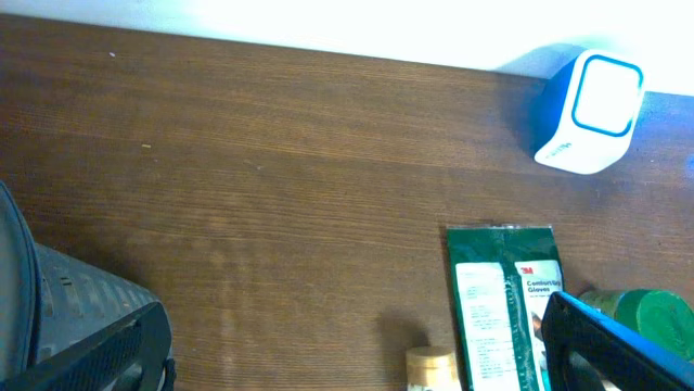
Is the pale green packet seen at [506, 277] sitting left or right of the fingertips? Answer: Right
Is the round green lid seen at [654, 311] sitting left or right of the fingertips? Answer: Right
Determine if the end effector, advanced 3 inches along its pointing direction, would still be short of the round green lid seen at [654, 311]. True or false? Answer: True
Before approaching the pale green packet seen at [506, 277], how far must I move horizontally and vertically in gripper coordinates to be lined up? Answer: 7.0 inches right / 7.2 inches down
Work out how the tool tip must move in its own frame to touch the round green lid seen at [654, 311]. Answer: 11.4 inches right / 6.7 inches down / 7.0 inches forward
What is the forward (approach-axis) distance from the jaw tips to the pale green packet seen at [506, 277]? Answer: 9.5 inches
